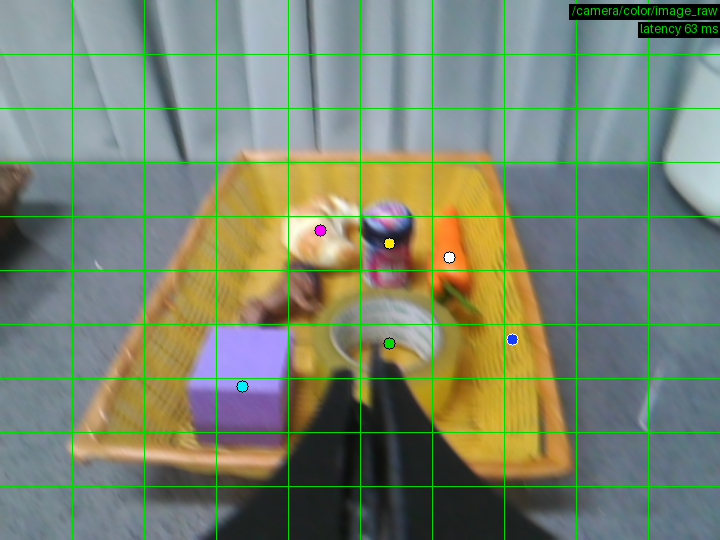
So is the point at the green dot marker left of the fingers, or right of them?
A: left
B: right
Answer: B
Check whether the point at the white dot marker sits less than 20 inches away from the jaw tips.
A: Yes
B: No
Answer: A
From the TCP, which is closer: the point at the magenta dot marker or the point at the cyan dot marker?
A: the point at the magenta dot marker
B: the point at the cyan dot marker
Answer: B
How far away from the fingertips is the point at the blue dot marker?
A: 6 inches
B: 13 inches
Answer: B
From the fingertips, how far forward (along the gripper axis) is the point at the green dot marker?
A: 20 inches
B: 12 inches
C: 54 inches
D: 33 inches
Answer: B
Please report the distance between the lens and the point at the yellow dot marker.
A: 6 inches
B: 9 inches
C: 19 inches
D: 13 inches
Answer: C
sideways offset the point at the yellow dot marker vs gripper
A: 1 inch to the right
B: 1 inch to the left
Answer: A
